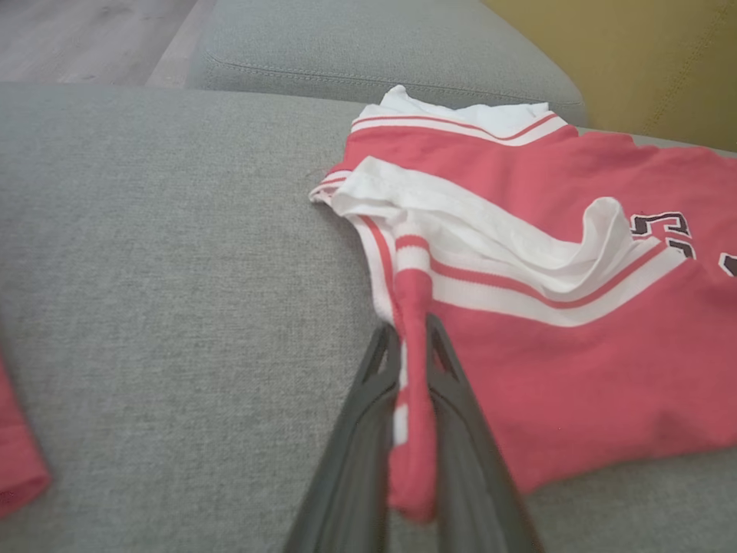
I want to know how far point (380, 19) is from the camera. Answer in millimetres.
515 mm.
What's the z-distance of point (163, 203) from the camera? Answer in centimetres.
18.2 cm.
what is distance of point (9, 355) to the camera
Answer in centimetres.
12.5 cm.
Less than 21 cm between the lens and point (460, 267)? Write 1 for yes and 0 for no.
1
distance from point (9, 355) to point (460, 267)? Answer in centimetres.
15.0 cm.
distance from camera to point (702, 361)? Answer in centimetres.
13.3 cm.
